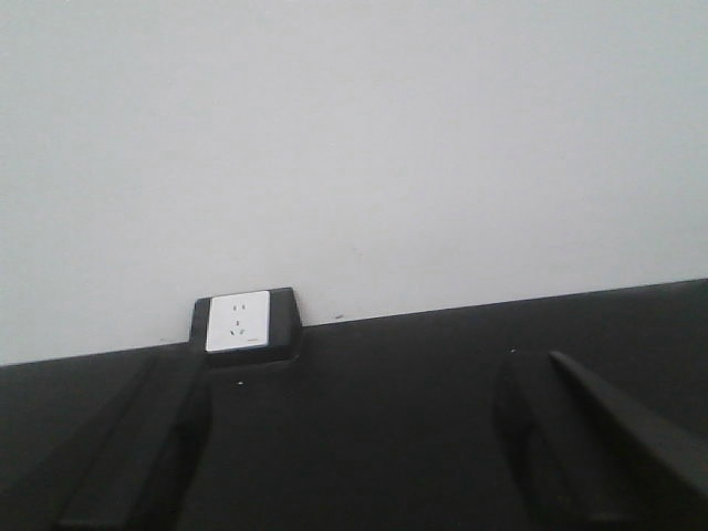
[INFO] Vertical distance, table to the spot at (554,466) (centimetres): 31
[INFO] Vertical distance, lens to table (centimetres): 37
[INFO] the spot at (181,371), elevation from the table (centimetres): 32
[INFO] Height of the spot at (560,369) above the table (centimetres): 31
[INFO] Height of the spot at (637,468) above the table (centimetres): 31
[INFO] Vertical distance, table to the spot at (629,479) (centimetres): 31
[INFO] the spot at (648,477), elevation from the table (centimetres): 31
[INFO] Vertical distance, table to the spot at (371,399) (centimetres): 0
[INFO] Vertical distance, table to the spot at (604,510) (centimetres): 31
